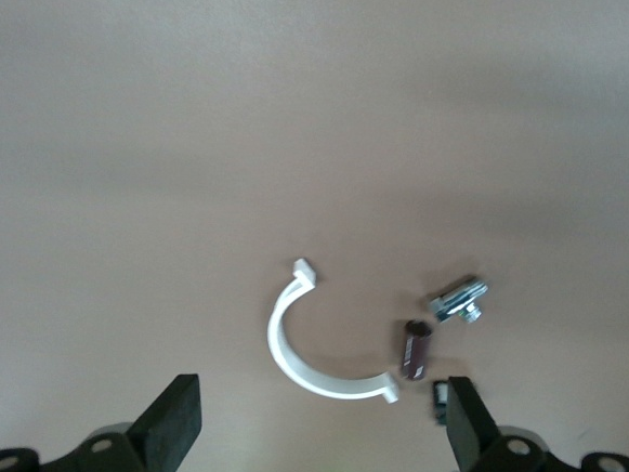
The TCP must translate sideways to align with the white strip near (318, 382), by 0.026 metres to the left.
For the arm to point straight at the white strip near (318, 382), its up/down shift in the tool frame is 0.130 metres down.
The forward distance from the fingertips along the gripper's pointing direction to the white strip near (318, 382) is 0.311 metres.
